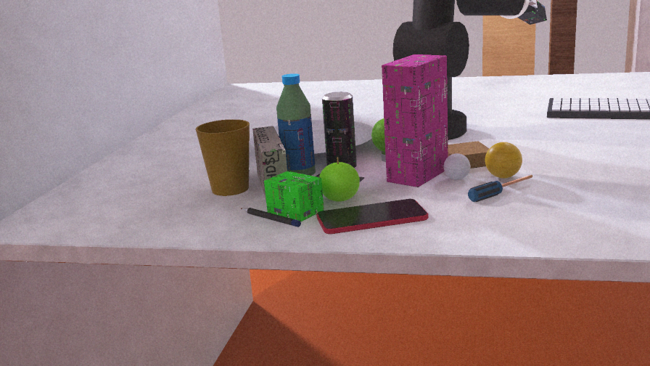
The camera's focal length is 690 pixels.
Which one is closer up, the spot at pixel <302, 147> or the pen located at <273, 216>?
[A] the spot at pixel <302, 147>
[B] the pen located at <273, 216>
B

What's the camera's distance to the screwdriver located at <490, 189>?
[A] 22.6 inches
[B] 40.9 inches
B

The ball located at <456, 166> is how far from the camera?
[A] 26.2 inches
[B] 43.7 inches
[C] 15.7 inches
B

